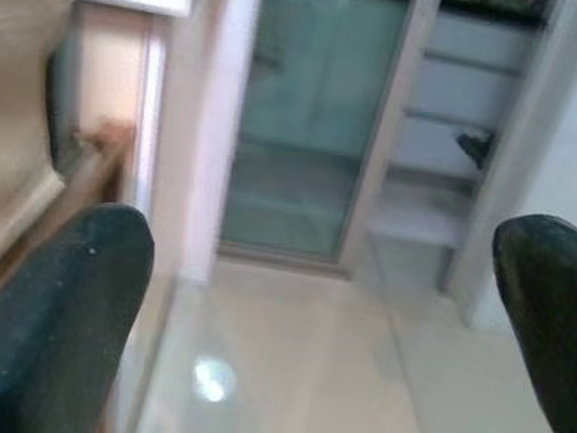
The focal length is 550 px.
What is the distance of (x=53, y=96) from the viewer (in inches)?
15.05

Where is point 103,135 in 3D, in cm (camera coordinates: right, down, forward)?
(-19.6, -8.5, 57.2)

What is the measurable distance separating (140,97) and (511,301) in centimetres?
55.6

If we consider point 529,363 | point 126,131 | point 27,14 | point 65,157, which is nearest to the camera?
point 529,363

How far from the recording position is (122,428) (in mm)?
883

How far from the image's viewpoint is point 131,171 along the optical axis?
633 mm

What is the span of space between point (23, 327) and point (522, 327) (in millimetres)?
77

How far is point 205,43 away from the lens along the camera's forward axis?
3.288 feet

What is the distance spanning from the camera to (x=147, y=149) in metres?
0.629

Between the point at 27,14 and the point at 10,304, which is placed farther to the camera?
the point at 27,14

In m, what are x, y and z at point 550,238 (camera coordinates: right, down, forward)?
(0.041, 0.003, 0.088)

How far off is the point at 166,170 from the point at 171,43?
0.218m

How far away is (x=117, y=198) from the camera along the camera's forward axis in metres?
0.642

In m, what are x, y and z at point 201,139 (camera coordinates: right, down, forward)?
(-0.182, -0.161, 1.135)

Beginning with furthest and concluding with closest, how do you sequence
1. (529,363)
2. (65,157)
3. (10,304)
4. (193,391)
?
1. (193,391)
2. (65,157)
3. (529,363)
4. (10,304)

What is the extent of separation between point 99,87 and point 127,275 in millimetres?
542

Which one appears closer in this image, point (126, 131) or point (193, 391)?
point (126, 131)

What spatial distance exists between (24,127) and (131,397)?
66.7 cm

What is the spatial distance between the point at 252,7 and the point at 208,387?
0.732 meters

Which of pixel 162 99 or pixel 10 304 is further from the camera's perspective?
pixel 162 99

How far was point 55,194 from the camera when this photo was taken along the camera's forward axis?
1.349ft

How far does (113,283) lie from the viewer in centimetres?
8.4

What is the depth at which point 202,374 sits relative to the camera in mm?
1090
